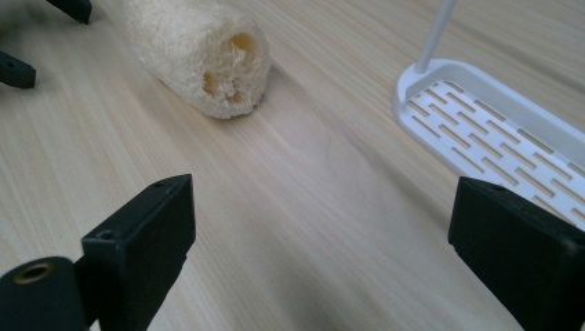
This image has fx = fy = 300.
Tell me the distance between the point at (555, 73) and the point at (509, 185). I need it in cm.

I'd say 11.5 centimeters.

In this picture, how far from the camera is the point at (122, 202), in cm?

Roughly 17.0 centimeters from the viewpoint.

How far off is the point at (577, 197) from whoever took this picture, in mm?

It's about 163 millimeters away.

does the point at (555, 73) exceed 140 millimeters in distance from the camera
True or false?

True.

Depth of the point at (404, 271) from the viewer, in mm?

Around 146 millimeters.

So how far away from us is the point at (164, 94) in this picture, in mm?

Depth: 215 millimeters.

